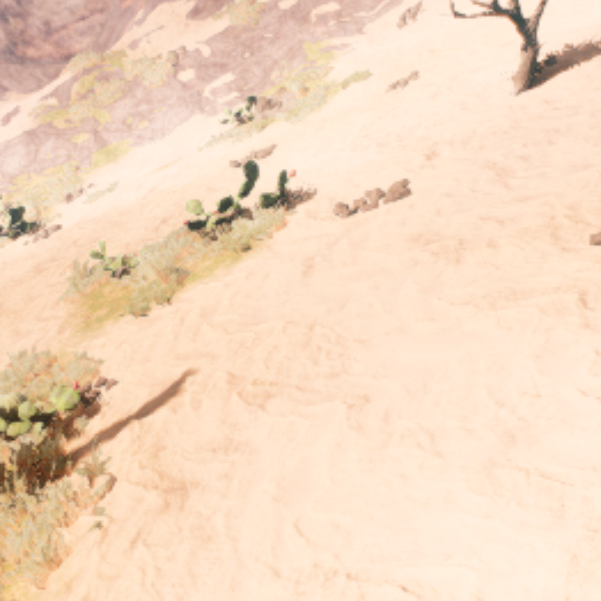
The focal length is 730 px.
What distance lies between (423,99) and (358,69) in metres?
4.59

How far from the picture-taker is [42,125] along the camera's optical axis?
1804 cm

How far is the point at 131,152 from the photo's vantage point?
1646cm

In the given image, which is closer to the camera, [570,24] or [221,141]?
[570,24]

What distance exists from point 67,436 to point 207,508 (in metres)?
1.76

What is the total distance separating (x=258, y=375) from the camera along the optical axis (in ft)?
15.6

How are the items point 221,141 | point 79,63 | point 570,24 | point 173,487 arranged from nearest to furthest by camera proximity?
point 173,487
point 570,24
point 221,141
point 79,63

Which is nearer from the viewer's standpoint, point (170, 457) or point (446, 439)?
point (446, 439)

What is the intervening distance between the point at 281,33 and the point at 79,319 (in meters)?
12.0

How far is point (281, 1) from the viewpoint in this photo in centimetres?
1783

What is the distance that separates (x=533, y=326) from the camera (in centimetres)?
407

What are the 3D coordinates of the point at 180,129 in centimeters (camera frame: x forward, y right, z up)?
(1634, -281, 394)

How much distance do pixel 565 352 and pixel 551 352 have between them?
68 millimetres

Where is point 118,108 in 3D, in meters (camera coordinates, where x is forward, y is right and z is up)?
(17.57, -4.58, 4.80)

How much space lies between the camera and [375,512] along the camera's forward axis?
3.25m

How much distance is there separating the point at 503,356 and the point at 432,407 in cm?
50

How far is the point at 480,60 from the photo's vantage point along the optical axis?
37.2 feet

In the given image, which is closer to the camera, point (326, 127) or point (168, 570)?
point (168, 570)

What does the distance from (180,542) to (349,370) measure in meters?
1.42

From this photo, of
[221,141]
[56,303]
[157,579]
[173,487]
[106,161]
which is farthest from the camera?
[106,161]

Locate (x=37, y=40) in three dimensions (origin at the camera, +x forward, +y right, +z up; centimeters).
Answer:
(2345, -894, 885)

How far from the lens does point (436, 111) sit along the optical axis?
31.5 ft

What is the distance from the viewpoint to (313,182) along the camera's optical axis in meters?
8.72
